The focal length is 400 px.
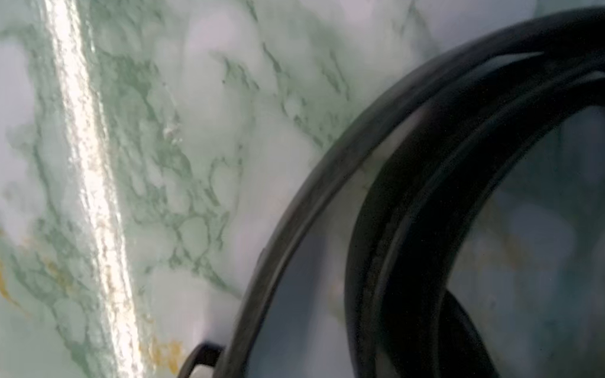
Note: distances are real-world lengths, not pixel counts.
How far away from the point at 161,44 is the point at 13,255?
71mm

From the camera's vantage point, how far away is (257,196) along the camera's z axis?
117 mm

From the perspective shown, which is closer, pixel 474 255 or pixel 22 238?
pixel 22 238

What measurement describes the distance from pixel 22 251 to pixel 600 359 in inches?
7.38

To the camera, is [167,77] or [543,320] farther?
[543,320]

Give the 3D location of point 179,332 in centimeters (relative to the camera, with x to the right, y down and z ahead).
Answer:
(-3.8, 4.1, 11.8)

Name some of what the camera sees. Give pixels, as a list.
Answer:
- black coil [408,222]

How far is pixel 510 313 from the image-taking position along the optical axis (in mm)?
135

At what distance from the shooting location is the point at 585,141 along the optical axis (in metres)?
0.131

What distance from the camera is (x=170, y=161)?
0.366 feet

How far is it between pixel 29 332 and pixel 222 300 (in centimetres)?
5.8

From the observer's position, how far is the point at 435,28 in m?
0.119

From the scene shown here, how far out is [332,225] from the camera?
12.2cm

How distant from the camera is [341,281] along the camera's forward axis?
0.125 meters

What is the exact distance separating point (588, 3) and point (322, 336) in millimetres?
123

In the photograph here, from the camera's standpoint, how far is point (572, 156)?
13.1 centimetres

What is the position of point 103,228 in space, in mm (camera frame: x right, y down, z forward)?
(-58, 10, 111)

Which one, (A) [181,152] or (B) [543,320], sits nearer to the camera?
(A) [181,152]
